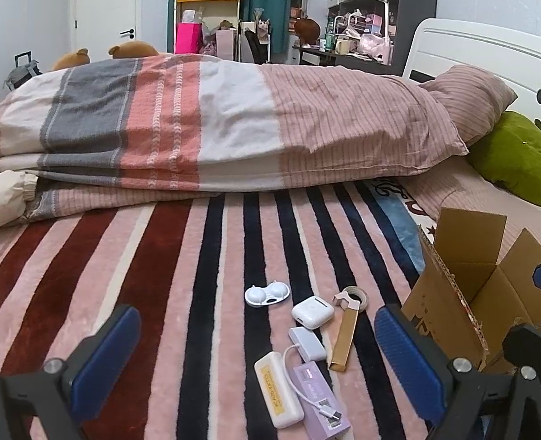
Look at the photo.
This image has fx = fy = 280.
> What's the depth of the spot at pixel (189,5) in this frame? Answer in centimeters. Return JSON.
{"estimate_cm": 199.5}
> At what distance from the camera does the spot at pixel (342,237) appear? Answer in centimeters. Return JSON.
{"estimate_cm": 49.4}
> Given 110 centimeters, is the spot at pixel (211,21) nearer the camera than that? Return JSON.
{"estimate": false}
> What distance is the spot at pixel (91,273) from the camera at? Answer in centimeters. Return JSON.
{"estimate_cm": 35.6}
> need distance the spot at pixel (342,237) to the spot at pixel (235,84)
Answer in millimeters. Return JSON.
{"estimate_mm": 400}
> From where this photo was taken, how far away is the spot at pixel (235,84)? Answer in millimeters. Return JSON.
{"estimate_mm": 568}
